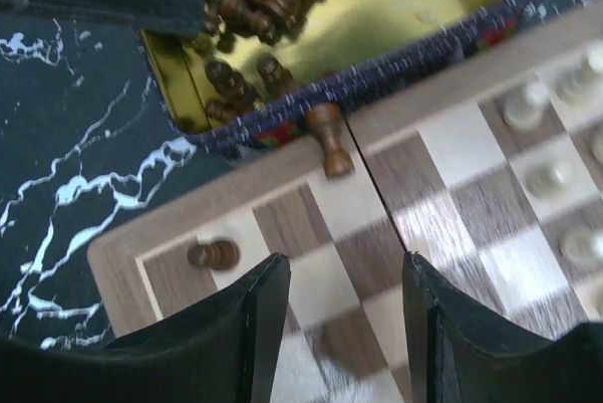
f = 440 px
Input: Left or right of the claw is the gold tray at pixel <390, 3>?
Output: right
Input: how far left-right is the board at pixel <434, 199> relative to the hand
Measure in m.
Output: right by 0.039 m
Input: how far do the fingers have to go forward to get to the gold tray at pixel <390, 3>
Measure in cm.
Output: 14.9 cm
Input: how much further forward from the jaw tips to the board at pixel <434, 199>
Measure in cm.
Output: 4.7 cm
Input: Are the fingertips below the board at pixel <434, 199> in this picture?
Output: yes
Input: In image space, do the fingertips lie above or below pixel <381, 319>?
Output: above
